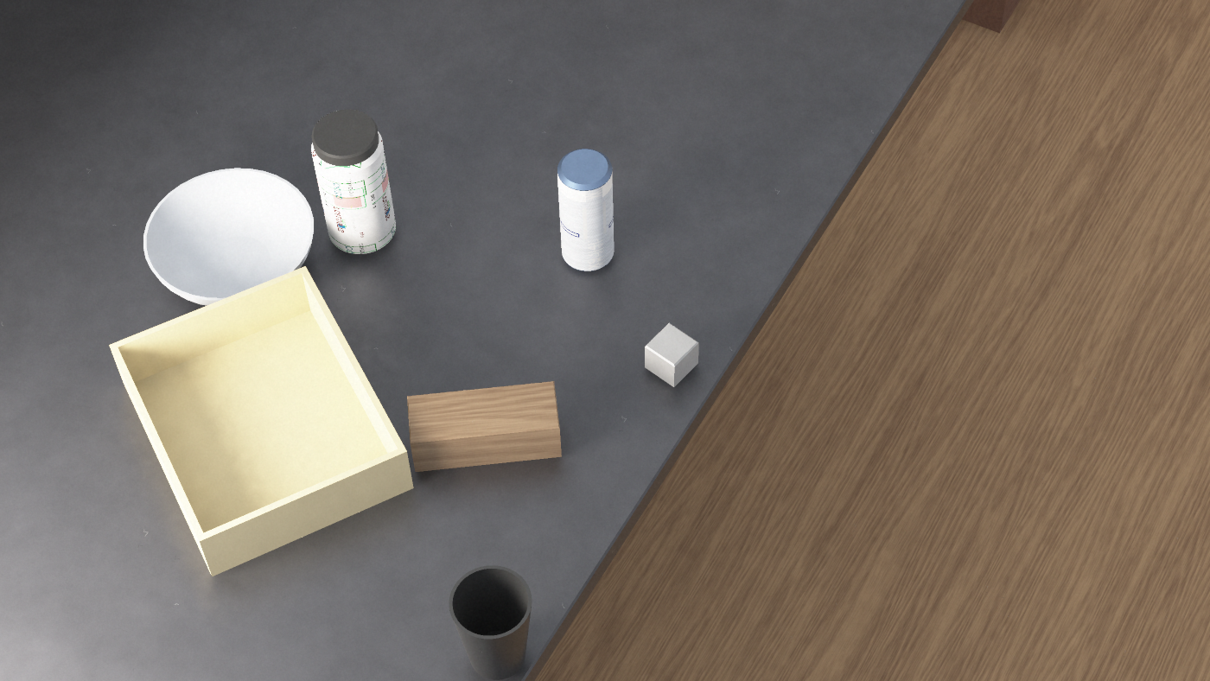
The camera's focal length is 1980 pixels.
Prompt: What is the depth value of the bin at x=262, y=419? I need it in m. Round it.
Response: Roughly 1.9 meters.

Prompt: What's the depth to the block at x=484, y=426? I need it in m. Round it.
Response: Roughly 1.8 meters.

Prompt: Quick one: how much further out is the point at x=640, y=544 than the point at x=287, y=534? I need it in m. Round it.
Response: Roughly 0.7 meters.

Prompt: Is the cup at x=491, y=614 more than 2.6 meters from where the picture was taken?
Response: No.

